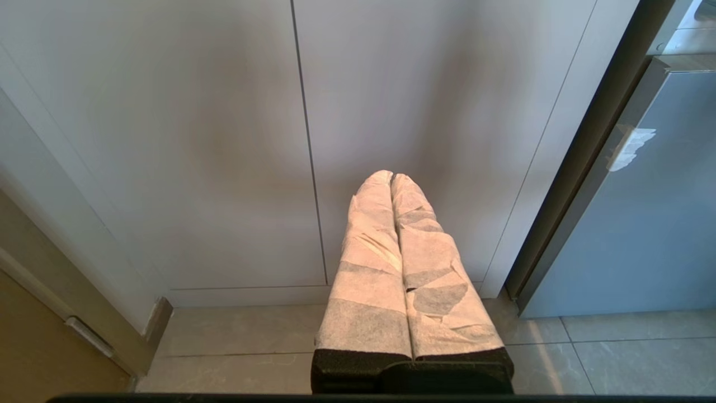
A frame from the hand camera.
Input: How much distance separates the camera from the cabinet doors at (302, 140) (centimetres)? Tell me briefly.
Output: About 73 cm.
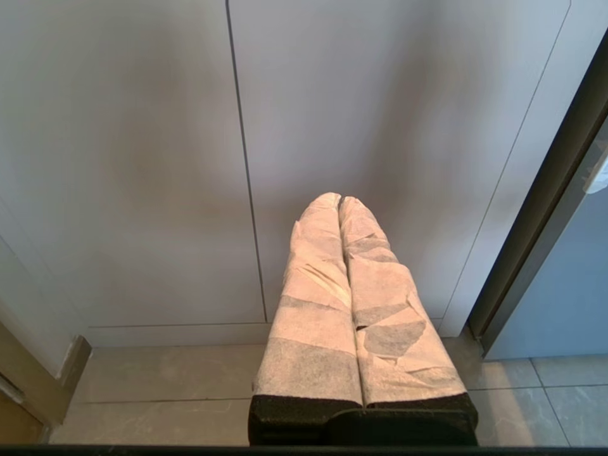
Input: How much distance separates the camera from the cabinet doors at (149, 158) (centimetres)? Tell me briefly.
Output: About 72 cm.
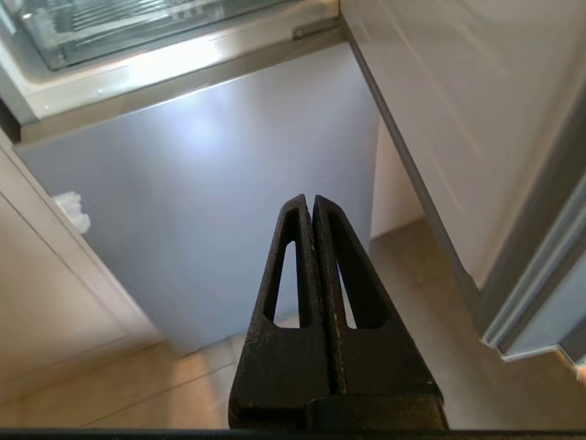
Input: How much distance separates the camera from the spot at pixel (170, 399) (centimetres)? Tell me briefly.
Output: About 109 cm.
